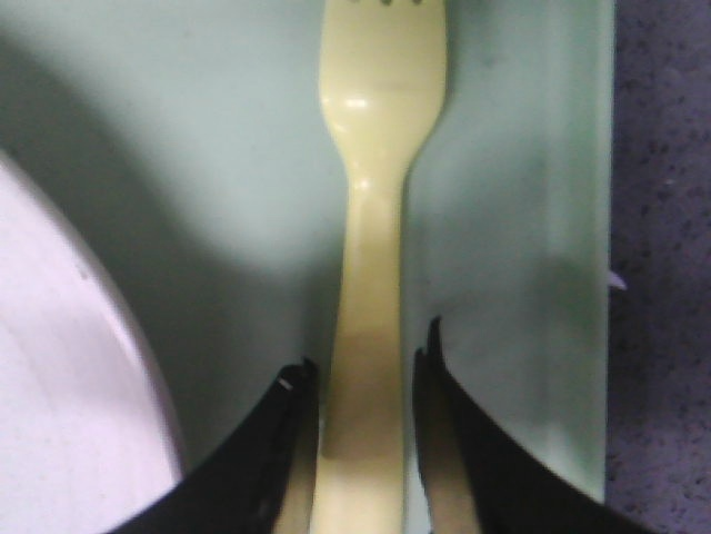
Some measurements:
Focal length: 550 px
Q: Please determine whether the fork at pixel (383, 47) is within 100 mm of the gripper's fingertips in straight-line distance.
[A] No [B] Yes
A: B
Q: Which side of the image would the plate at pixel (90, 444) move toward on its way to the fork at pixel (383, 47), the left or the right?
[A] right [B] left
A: A
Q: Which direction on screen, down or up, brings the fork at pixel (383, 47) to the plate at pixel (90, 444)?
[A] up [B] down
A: B
